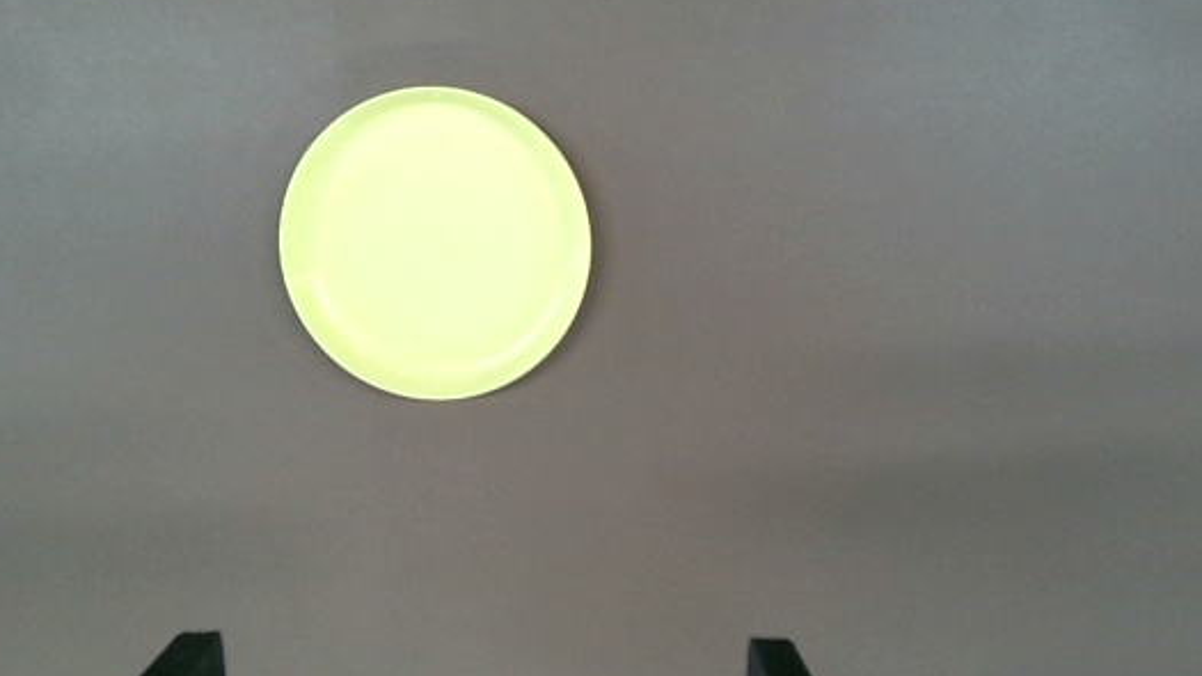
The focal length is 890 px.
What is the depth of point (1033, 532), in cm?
55.7
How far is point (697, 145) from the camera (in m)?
0.52
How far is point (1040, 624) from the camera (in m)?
0.57
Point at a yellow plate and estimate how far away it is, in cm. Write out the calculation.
Position in the image: (436, 241)
Edge pixels: (280, 244), (591, 244)
Span in the image = 591 − 280 = 311 px
Real span ≈ 18.5 cm
Distance = focal length × real span ÷ span in the image = 890 × 18.5 ÷ 311 = 52.9 cm
